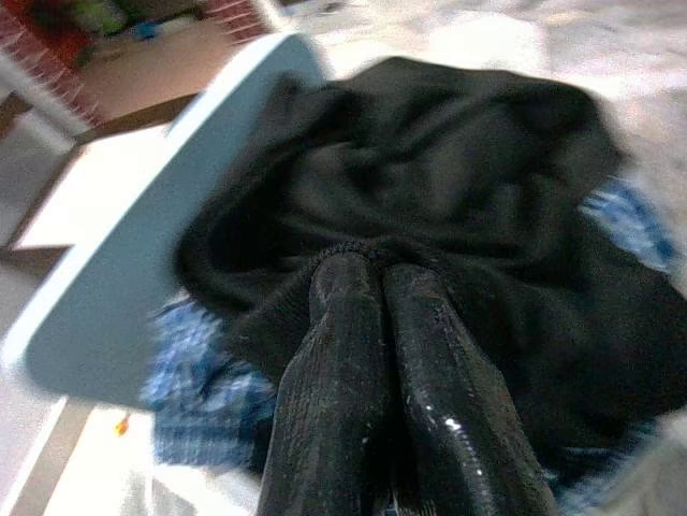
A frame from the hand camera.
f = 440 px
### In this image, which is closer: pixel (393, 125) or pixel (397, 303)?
pixel (397, 303)

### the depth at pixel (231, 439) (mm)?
255 mm

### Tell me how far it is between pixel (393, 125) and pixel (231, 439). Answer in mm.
204 mm

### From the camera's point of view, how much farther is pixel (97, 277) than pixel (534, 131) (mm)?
95 mm

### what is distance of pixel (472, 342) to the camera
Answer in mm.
66 mm

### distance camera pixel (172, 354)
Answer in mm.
268 mm

